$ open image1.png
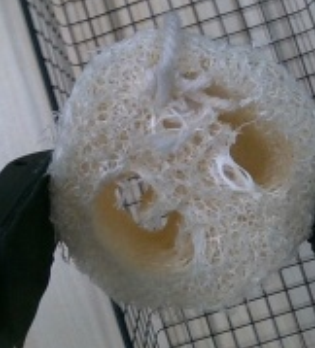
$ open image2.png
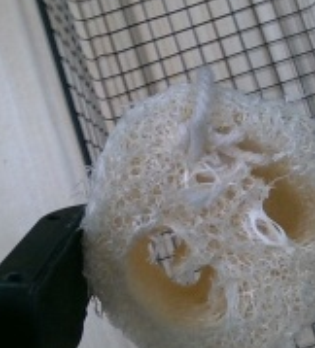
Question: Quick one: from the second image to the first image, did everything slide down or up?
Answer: up

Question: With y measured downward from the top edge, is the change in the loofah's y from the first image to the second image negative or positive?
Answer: positive

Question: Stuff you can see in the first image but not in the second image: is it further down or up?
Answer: down

